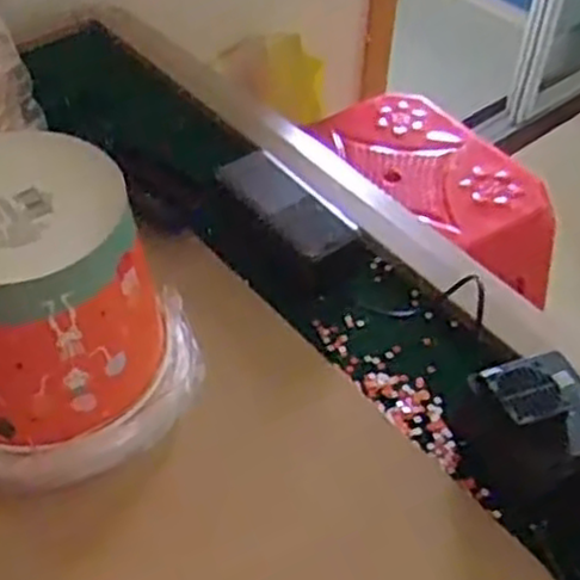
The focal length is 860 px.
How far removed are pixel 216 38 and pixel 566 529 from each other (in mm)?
1181

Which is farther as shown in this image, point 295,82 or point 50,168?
point 295,82

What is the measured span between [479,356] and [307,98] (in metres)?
0.676

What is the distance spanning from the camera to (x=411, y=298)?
66.5cm

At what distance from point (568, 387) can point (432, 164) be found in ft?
1.693

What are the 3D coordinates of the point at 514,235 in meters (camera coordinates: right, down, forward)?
(0.259, -0.063, 1.011)

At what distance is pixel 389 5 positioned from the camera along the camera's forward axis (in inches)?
56.34

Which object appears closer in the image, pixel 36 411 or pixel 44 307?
pixel 44 307

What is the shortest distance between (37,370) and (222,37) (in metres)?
1.128

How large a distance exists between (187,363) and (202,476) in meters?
0.087

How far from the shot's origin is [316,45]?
1468mm

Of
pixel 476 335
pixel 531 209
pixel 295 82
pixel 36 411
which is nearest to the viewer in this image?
pixel 36 411

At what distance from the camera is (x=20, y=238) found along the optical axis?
0.476 meters

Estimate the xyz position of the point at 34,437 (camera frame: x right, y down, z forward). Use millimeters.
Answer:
(-157, 91, 520)

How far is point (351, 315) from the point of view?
2.136ft

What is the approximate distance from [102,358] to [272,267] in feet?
0.653

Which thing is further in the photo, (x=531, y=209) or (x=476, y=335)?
(x=531, y=209)

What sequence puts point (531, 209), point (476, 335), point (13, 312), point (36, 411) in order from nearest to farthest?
point (13, 312)
point (36, 411)
point (476, 335)
point (531, 209)

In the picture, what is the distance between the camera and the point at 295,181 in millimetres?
694

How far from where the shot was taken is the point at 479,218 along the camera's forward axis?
3.249 feet

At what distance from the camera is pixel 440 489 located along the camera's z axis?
53.9 centimetres

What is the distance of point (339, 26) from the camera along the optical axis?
1441 millimetres

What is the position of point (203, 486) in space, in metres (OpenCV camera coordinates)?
(-0.053, 0.119, 0.521)
